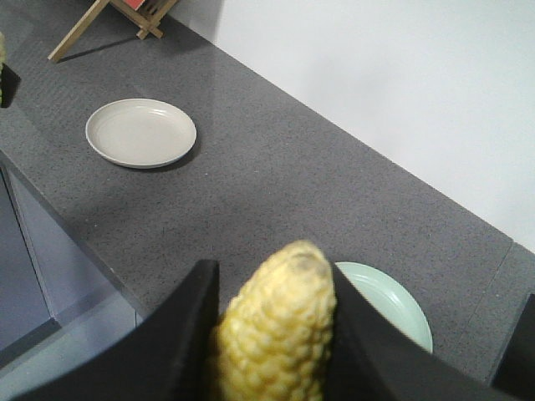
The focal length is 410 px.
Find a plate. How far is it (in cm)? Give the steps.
Location: (135, 133)
Edge pixels: (86, 133), (196, 133)
Span in pixels = 196 - 86 = 110 px
Real span ≈ 19.2 cm
Depth = focal length · real span / span in pixels = 410 · 19.2 / 110 = 71.6 cm
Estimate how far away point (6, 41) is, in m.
0.914
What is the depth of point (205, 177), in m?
0.752
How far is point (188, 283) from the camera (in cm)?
9.9
